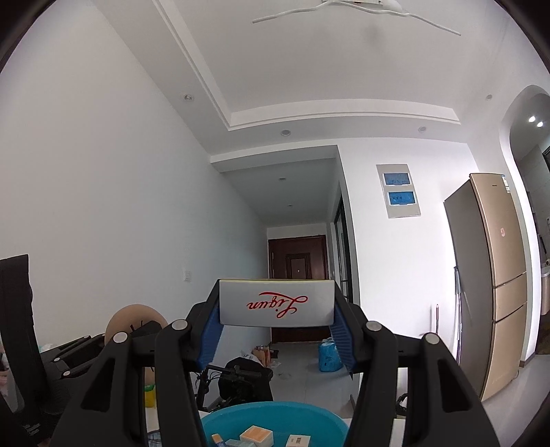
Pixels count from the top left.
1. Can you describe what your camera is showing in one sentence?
I see a bright indoor room with white walls and a high ceiling, a brown door at the far end, a tall refrigerator on the right, and a round teal surface with small items on it below my gripper.
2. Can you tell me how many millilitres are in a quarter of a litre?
A quarter of a litre is 250 millilitres.
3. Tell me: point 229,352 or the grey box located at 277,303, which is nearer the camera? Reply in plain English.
The grey box located at 277,303, I think.
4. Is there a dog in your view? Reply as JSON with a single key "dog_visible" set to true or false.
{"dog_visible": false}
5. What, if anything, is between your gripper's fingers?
A white box with red writing
